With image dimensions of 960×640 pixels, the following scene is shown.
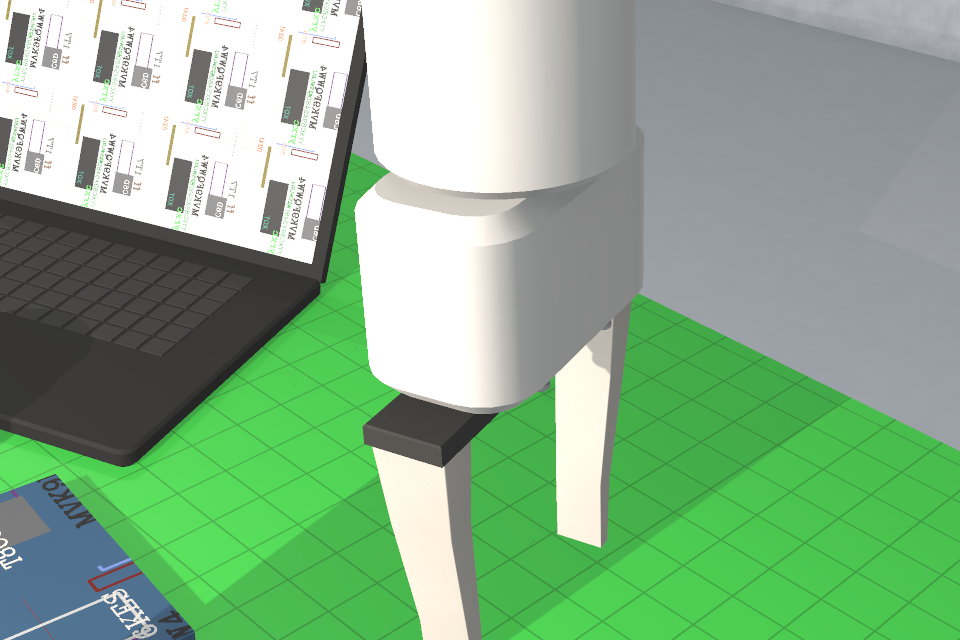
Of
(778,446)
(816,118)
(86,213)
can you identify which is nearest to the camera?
(778,446)

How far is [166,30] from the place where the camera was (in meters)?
1.07

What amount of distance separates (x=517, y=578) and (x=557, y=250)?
1.546 ft

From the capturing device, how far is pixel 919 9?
11.279ft

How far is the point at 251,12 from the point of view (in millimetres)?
1045

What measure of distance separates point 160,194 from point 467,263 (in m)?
0.78

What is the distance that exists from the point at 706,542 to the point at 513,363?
1.661ft

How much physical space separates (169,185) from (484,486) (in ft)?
1.19

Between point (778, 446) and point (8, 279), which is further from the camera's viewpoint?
point (8, 279)

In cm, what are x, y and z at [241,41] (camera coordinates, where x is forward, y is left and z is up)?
(104.9, 16.5, 19.3)

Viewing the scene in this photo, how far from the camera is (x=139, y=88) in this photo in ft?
3.54

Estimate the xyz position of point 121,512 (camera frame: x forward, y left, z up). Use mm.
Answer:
(829, 197, -106)

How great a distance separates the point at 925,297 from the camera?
247.3 centimetres

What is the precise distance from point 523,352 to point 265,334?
2.126ft

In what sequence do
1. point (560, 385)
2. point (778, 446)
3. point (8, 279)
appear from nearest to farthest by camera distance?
point (560, 385)
point (778, 446)
point (8, 279)

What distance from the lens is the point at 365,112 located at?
3.04 m

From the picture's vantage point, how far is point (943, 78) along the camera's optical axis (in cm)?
334.0

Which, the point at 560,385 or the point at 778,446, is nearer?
the point at 560,385

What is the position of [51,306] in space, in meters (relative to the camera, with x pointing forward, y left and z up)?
(0.992, 0.281, 0.009)

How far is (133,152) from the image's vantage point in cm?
108.3

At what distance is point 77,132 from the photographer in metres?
1.10

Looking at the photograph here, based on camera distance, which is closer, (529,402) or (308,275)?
(529,402)

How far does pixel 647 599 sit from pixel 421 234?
19.22 inches
